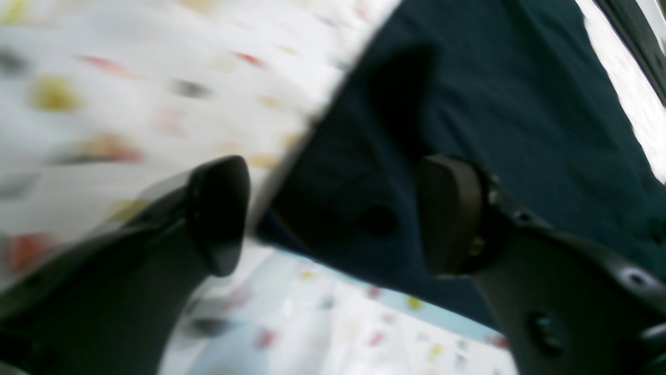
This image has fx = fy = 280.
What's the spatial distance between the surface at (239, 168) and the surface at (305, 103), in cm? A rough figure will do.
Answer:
About 6 cm.
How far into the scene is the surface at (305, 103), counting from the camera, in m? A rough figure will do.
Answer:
About 0.14 m.
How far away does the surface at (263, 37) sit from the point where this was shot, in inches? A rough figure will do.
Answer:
About 5 in.
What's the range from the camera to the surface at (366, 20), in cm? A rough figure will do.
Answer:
About 16 cm.
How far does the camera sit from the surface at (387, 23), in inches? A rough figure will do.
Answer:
About 6 in.
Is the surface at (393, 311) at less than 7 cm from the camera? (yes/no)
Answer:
No.
